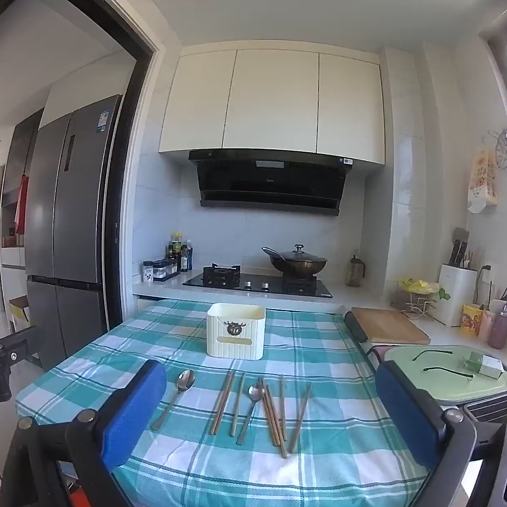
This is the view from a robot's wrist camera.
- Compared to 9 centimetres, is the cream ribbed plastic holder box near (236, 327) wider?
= yes
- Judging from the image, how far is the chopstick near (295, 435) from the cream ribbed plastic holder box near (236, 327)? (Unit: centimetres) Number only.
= 33.9
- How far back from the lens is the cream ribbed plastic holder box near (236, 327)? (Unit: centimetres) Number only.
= 67.6
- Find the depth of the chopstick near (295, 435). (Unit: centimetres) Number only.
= 41.5
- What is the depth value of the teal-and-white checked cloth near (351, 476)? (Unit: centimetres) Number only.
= 30.7
